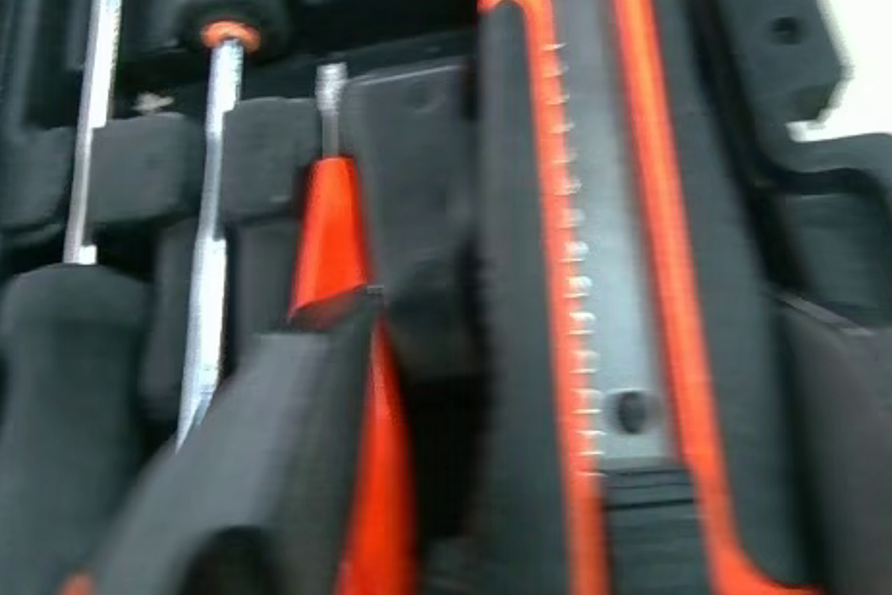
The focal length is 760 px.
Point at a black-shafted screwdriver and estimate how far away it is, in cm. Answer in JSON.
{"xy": [68, 445], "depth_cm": 10.7}
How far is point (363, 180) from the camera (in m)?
0.116
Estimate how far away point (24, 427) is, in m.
0.107
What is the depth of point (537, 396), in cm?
9.6
